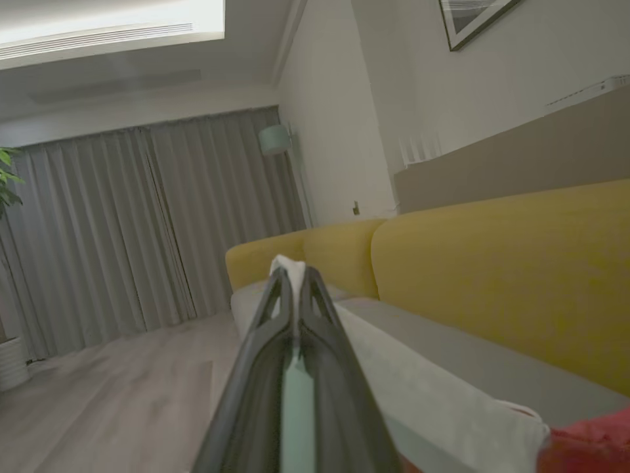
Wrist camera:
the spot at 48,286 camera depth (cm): 288.2
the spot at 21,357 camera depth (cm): 223.2
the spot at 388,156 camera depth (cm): 176.0
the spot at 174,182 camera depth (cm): 323.3
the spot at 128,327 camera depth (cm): 306.3
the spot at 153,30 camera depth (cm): 239.7
